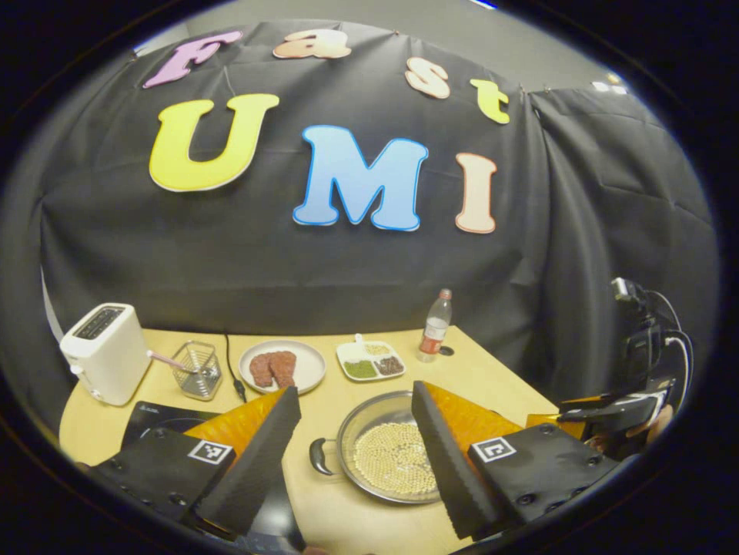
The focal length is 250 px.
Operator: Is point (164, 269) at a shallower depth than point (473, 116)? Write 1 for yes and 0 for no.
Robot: 1
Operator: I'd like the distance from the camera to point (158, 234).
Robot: approx. 47.4 centimetres
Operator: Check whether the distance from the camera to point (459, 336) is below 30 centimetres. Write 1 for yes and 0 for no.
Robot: 0
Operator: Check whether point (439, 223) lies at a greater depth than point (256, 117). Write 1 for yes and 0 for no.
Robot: 1
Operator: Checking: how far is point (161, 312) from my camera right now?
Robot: approx. 55.2 centimetres
